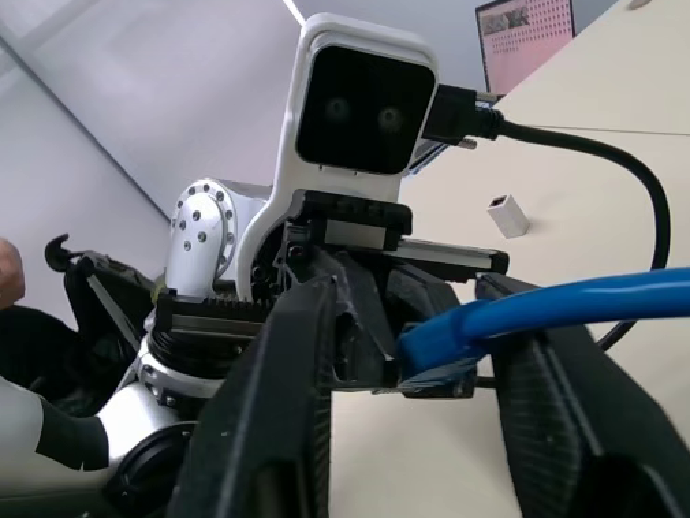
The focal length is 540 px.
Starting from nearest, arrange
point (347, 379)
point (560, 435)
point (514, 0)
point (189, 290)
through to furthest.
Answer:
point (560, 435)
point (347, 379)
point (189, 290)
point (514, 0)

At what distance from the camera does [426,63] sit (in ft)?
0.54

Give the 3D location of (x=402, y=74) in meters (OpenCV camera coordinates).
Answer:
(0.018, -0.057, 0.164)

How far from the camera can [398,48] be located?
0.539 feet

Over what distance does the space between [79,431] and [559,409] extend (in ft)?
0.96

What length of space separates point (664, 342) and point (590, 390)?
0.846ft

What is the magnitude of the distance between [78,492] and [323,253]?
216 mm

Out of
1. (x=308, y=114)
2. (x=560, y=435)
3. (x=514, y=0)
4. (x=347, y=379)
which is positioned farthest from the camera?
(x=514, y=0)

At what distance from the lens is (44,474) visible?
26.8cm

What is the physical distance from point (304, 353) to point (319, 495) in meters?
0.02

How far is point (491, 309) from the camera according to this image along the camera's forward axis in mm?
72

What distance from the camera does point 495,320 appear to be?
7.2 centimetres

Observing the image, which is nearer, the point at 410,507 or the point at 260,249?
the point at 260,249

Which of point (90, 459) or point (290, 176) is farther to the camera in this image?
point (90, 459)

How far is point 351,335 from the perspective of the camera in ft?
0.32

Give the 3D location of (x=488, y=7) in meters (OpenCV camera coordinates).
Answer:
(0.272, -0.477, 1.003)

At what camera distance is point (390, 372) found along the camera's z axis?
0.09 m

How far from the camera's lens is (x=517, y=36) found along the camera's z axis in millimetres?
943

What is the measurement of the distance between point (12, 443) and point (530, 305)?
10.91 inches

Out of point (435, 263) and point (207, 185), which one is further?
point (207, 185)

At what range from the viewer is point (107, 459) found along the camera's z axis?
0.964ft

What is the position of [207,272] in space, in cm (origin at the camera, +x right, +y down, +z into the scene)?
(-6.9, 0.7, 27.2)
